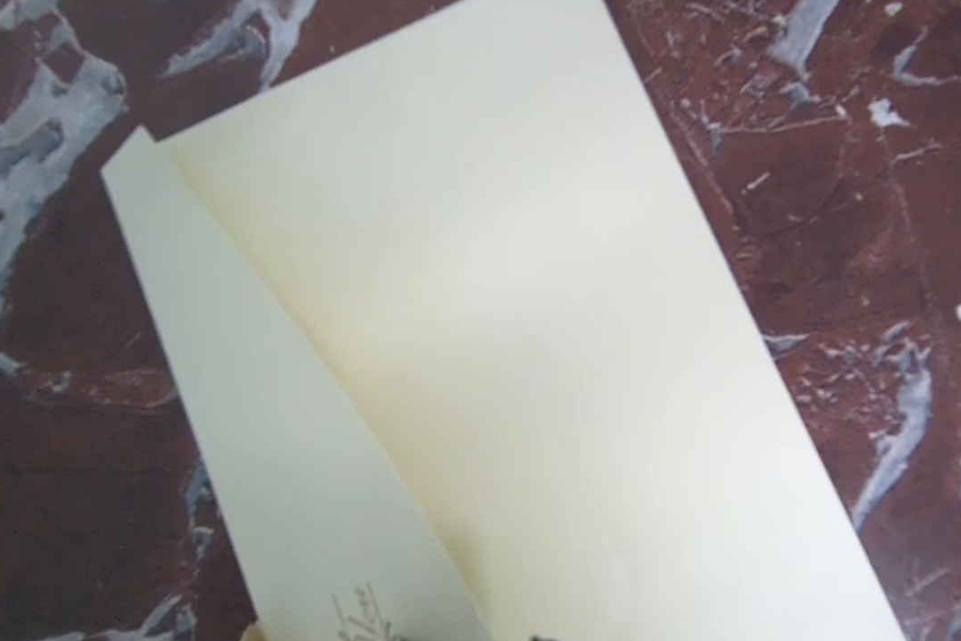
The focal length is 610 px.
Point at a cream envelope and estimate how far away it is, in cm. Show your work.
Position in the image: (497, 422)
Opposite edges: (259, 631), (791, 404)
Apparent span = sqrt((791 - 259)**2 + (631 - 404)**2) = 578 px
Physical span ~ 11.3 cm
Depth = focal length * physical span / apparent span = 610 * 11.3 / 578 = 11.9 cm
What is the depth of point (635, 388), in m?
0.118
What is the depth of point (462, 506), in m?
0.116
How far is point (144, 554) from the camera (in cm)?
12.3
